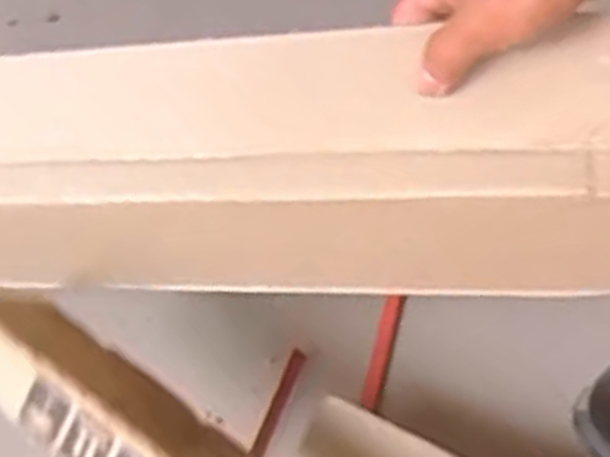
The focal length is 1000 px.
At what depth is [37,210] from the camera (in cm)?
60.0

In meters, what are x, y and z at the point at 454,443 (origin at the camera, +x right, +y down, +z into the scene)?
(0.082, 0.118, 0.569)

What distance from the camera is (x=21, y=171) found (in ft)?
2.003

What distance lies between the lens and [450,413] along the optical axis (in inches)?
22.54

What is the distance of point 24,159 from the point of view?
609mm

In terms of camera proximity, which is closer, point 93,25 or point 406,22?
point 406,22

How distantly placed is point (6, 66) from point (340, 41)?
20.6 cm

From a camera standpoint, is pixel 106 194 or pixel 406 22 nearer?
pixel 406 22

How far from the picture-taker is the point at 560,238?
50.2 centimetres

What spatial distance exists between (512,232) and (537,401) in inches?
4.53

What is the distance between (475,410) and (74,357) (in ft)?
0.759

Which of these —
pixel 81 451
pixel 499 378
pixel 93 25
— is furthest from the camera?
pixel 93 25

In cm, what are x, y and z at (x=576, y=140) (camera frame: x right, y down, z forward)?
(13.7, -4.5, 52.4)

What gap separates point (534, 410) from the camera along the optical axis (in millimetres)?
572

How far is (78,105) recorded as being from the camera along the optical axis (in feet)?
1.921

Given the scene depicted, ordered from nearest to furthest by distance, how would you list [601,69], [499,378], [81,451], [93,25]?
[81,451] < [601,69] < [499,378] < [93,25]

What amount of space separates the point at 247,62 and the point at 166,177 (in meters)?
0.086

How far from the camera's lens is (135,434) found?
440 millimetres

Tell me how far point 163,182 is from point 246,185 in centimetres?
5.2

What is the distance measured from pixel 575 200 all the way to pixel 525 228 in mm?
28

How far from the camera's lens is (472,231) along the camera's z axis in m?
0.516

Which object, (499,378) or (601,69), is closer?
(601,69)

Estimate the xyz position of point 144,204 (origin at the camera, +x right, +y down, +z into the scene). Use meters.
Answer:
(-0.094, -0.014, 0.580)
